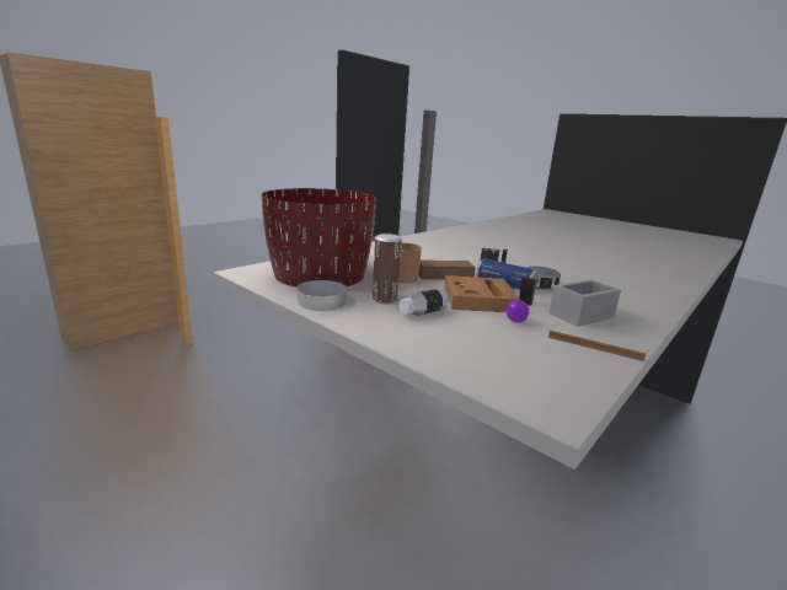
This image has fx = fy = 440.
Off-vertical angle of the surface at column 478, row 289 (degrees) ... 89 deg
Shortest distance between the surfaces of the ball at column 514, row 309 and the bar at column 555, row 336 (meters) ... 0.052 meters
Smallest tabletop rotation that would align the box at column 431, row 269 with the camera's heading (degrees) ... 79 deg
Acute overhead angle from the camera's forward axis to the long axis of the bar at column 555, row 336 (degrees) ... 63 deg
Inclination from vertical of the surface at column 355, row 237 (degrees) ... 5 deg
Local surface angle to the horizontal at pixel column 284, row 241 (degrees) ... 84 deg
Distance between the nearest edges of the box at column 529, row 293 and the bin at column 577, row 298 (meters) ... 0.045 meters
